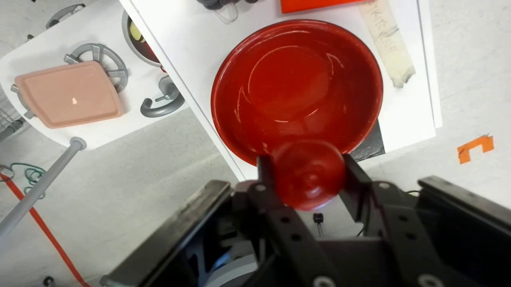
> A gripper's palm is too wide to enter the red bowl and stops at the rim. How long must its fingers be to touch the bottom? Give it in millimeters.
51 millimeters
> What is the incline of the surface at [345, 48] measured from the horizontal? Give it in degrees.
62 deg
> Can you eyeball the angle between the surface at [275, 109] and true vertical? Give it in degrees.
83 deg
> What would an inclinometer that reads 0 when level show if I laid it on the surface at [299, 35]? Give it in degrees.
60 deg
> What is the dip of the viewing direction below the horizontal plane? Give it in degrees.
56 deg
